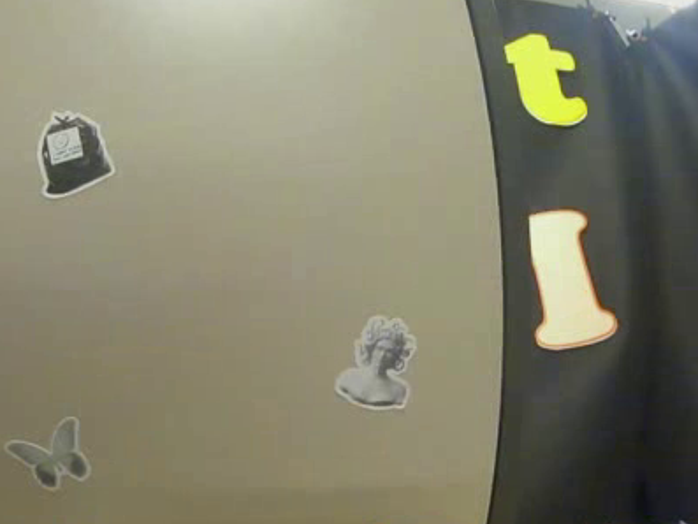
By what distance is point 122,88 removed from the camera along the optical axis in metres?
0.275

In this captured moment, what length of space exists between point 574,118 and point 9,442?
1.173 m

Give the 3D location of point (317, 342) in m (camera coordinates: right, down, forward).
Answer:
(-0.015, 0.046, 0.280)

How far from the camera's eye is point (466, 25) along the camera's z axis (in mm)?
291

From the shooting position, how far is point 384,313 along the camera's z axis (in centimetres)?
28.3

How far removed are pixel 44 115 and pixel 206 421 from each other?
21.3cm

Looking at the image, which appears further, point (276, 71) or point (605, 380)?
point (605, 380)

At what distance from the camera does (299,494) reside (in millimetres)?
277

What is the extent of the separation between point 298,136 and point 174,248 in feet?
0.300

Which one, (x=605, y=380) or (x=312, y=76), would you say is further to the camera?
(x=605, y=380)

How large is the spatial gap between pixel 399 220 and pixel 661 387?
2.559 feet

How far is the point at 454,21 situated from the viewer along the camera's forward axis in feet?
0.953

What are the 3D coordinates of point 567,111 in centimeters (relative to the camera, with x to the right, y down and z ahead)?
(47.9, -35.9, 109.9)

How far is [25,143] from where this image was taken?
26.8 centimetres

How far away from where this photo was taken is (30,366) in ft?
0.867

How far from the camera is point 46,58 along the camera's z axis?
271mm

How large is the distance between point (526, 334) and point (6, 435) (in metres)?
0.296

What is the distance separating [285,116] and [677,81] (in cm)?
97.6

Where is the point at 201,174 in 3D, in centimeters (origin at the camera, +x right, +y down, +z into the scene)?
(-7.4, -5.1, 27.7)

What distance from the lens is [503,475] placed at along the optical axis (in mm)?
284

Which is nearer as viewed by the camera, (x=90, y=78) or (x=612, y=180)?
(x=90, y=78)
